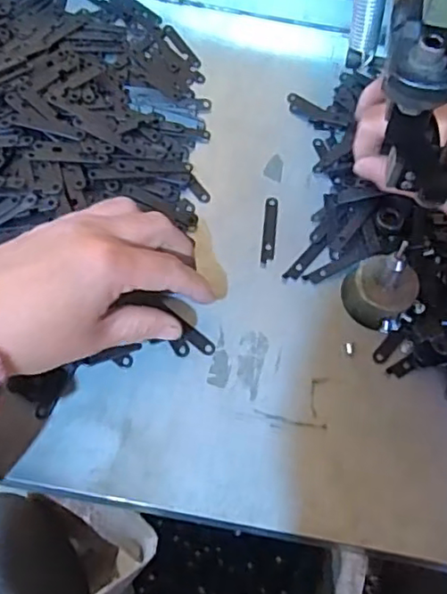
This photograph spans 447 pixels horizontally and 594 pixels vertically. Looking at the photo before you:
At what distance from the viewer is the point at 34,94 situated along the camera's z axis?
0.422 m

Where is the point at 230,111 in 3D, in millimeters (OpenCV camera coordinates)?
(6, -143, 453)

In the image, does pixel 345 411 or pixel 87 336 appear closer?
pixel 87 336

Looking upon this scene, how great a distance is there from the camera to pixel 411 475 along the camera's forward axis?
1.095 ft

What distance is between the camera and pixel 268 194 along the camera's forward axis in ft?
1.379

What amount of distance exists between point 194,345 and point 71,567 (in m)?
0.409

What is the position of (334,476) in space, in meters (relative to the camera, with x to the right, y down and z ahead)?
(0.061, 0.099, 0.333)

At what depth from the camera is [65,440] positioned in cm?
34.3

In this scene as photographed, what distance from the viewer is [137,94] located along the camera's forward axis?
1.467ft

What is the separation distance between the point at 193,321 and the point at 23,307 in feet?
0.408

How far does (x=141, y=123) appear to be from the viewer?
430mm

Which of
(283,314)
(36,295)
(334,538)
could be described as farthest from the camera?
(283,314)

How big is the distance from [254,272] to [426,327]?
114mm

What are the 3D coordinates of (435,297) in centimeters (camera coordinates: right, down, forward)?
(13.4, 0.0, 37.0)

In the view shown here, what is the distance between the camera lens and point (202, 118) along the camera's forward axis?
0.447m

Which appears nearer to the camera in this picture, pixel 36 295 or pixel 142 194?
pixel 36 295

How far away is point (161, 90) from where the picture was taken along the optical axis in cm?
45.5

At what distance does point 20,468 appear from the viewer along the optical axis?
1.105ft

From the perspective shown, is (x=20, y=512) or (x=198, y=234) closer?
(x=198, y=234)

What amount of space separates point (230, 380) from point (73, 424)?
91 mm

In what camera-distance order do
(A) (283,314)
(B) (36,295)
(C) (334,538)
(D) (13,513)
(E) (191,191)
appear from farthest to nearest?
(D) (13,513), (E) (191,191), (A) (283,314), (C) (334,538), (B) (36,295)

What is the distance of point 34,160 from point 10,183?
2.3 centimetres

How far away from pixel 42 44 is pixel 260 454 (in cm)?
34.3
